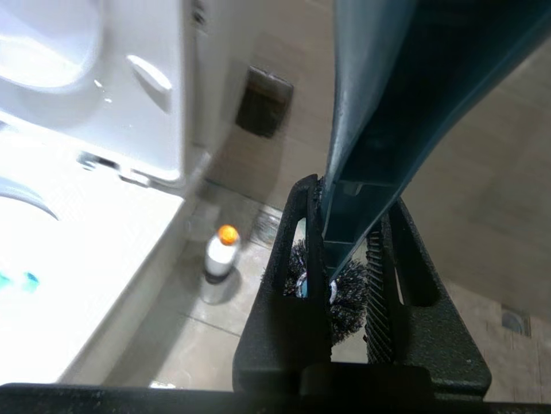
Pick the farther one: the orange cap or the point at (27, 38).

the orange cap

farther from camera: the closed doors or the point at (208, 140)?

No closed doors in view, so I can't say.

